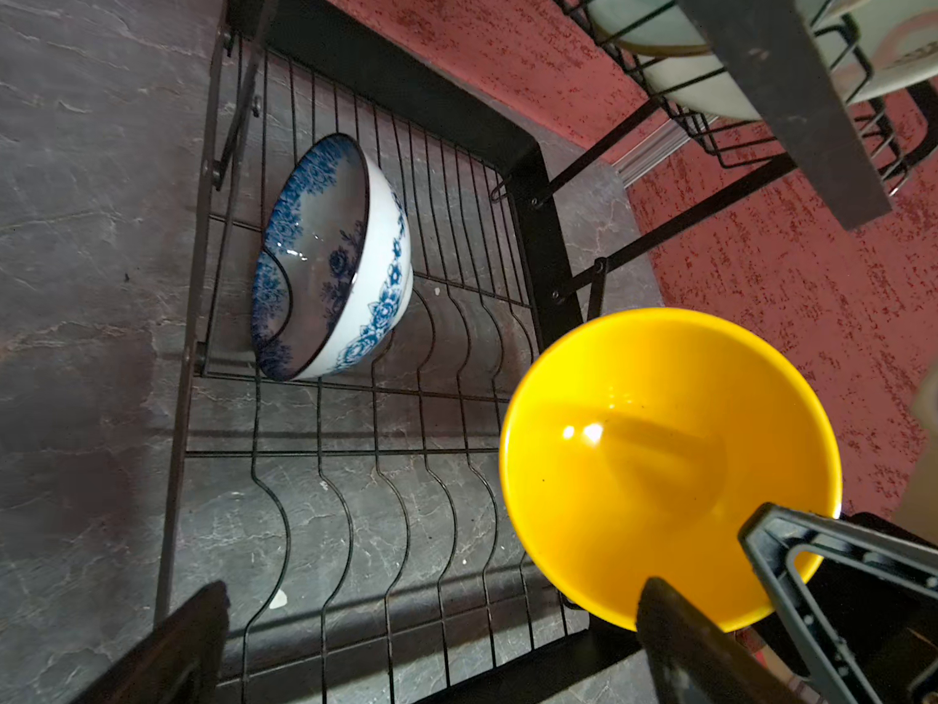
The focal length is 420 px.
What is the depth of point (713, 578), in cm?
15.5
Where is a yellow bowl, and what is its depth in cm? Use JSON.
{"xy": [672, 461], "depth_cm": 18.1}
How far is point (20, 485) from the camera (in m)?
0.175
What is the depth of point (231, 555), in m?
0.210
